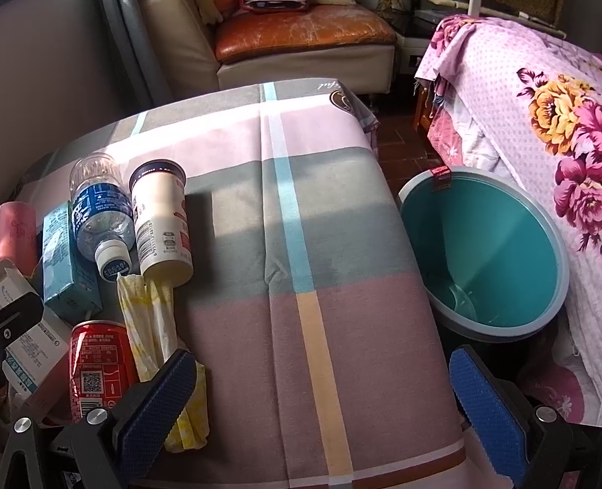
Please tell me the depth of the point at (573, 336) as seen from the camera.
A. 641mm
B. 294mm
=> B.
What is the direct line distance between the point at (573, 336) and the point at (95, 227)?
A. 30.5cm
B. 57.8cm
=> B.
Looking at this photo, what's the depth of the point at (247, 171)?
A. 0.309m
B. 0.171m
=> A.
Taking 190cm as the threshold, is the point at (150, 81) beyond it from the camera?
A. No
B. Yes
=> A.
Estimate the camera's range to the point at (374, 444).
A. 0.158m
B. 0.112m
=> A.
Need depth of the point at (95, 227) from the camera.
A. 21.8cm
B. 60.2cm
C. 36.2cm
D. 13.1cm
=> A.
